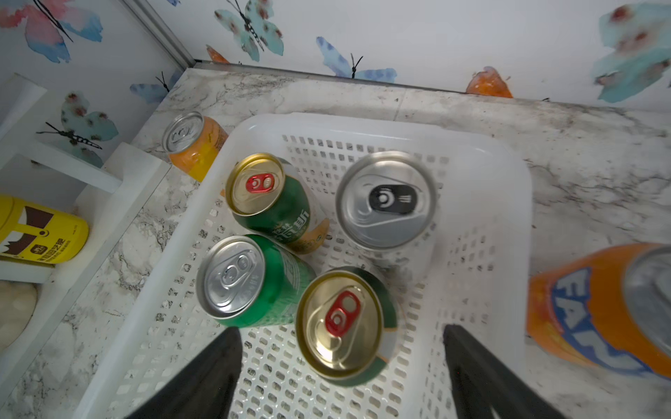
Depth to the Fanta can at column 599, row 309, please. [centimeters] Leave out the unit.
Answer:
12.0
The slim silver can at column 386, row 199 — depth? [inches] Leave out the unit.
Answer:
4.8
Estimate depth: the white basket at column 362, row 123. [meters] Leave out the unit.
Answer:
0.208
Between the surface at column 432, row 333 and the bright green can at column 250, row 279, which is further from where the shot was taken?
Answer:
surface at column 432, row 333
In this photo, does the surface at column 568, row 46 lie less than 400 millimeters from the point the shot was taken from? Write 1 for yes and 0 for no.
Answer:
1
